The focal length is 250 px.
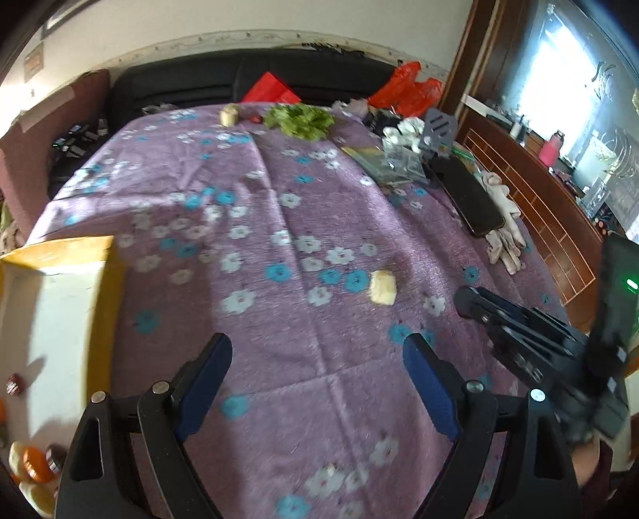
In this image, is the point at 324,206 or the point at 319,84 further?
the point at 319,84

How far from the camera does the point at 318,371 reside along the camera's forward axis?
0.174 metres

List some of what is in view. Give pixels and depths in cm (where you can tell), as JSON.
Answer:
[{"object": "small red fruit", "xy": [256, 119], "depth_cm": 40.5}, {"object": "yellow-edged box", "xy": [100, 304]}]

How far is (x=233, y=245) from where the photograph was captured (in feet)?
0.749

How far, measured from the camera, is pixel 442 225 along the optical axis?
0.298 metres

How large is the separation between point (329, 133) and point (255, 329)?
38.8 cm

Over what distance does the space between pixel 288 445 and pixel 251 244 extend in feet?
0.586

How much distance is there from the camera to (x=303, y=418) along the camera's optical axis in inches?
5.95

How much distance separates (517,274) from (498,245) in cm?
5.9

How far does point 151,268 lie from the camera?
0.649ft

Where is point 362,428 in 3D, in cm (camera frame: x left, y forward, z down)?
(-3.3, 15.2, 11.8)

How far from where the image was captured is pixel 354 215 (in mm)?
280

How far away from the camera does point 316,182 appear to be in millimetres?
310

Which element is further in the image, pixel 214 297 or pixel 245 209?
pixel 245 209

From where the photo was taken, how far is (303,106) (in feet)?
1.263

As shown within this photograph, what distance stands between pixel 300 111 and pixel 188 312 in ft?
1.287

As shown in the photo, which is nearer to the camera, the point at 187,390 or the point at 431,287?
the point at 187,390

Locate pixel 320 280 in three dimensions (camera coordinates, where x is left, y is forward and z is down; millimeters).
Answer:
(-2, 222, 11)
